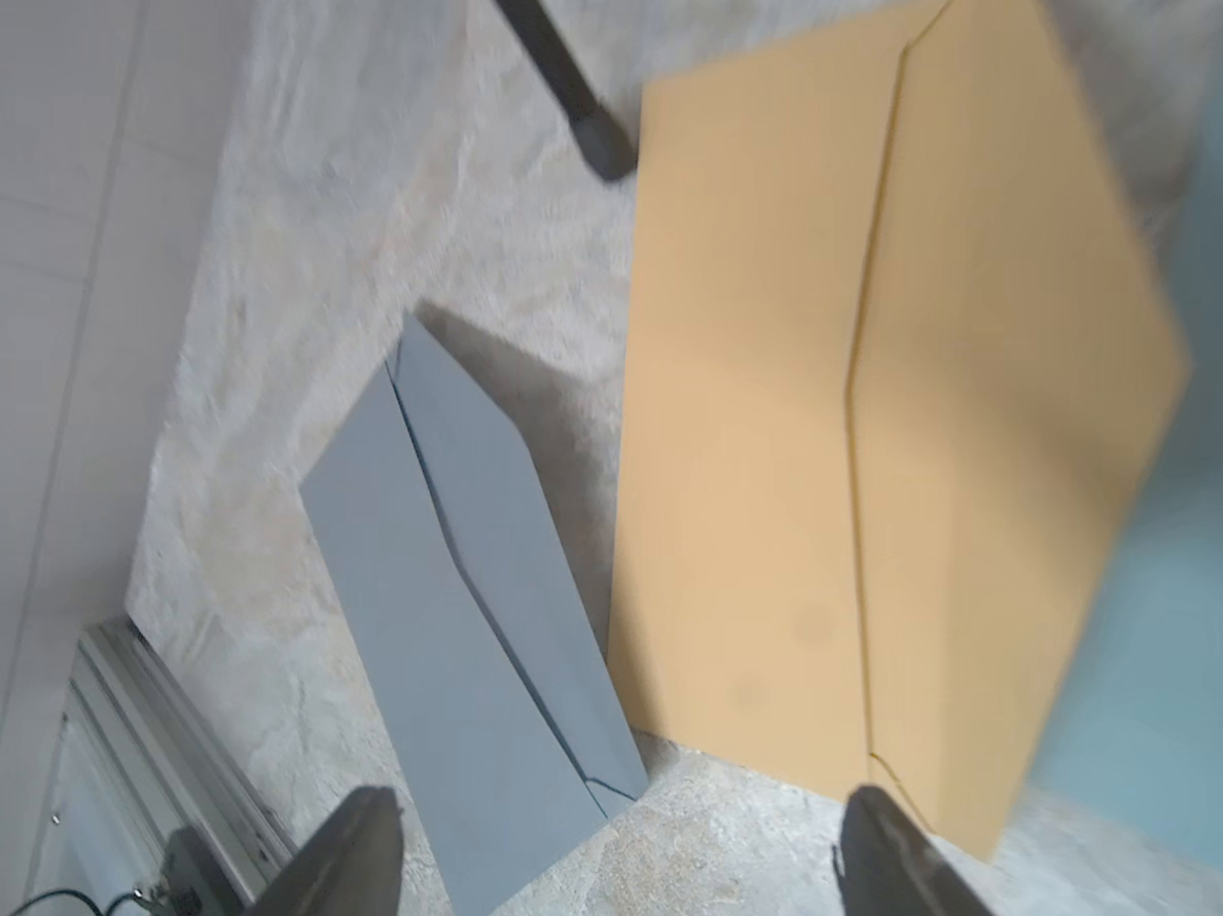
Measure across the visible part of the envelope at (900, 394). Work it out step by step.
Actual size ≈ 15.7 cm
Endpoints: (624, 376), (1170, 413)
Size in pixels = sqrt((1170 - 624)^2 + (413 - 376)^2) = 547 px
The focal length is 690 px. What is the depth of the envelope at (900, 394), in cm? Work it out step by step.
Distance = focal length * actual size / size in pixels = 690 * 15.7 / 547 = 19.8 cm
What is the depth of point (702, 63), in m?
0.25
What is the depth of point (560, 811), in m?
0.26
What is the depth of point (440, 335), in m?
0.33
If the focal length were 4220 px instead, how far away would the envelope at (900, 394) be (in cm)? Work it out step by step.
Distance = focal length * actual size / size in pixels = 4220 * 15.7 / 547 = 121.1 cm
